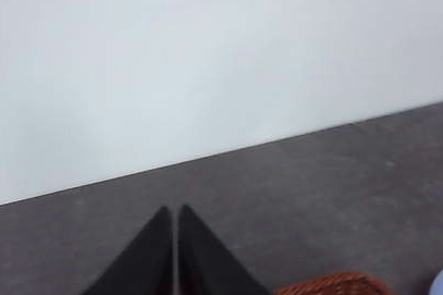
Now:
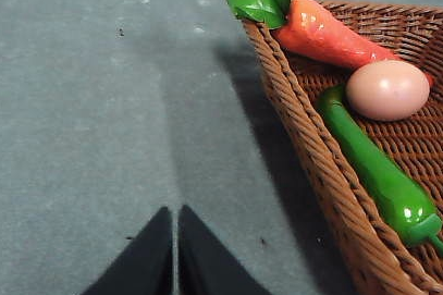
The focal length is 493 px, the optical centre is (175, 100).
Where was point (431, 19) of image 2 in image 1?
[353, 285]
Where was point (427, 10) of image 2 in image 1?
[349, 277]
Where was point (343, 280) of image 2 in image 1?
out of view
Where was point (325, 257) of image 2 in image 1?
out of view
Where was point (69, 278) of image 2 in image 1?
out of view
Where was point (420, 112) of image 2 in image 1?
out of view
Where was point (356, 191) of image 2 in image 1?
out of view
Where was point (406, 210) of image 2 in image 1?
out of view
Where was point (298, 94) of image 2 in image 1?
out of view
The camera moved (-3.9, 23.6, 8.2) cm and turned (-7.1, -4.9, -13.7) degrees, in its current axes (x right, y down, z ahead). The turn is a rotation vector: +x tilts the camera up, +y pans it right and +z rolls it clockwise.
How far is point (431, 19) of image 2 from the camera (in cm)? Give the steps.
In image 1: (353, 285)
Lens distortion: small
With the camera's turn undone = (353, 285) rotated by (7.1, 4.9, 13.7) degrees = (351, 264)
Parallax in y = 264 - 19 = 245 px
Pixels from centre = 264 - 100 = 164 px
Depth = (focal length * move down - pixels from centre * move ahead) / parallax = (493 * 23.6 - 164 * 8.2) / 245 = (11634.8 - 1344.8) / 245 = 10290 / 245 = 42.0 cm
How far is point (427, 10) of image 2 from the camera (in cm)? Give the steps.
In image 1: (349, 277)
Lens distortion: small
With the camera's turn undone = (349, 277) rotated by (7.1, 4.9, 13.7) degrees = (349, 255)
Parallax in y = 255 - 10 = 245 px
Pixels from centre = 255 - 100 = 155 px
Depth = (focal length * move down - pixels from centre * move ahead) / parallax = (493 * 23.6 - 155 * 8.2) / 245 = (11634.8 - 1271) / 245 = 10363.8 / 245 = 42.3 cm
